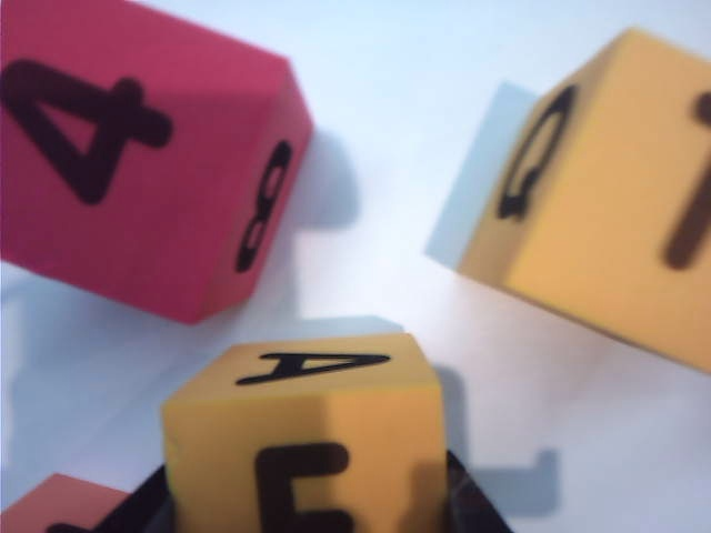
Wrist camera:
Question: Estimate depth: point (491, 463).
Answer: Point (491, 463) sits about 146 mm away.

Question: Could you estimate how far point (502, 220) is from the camera?
Answer: It's roughly 113 mm from the lens.

Question: Work out how far point (664, 486) is from the camera's viewpoint.
Answer: Around 146 mm.

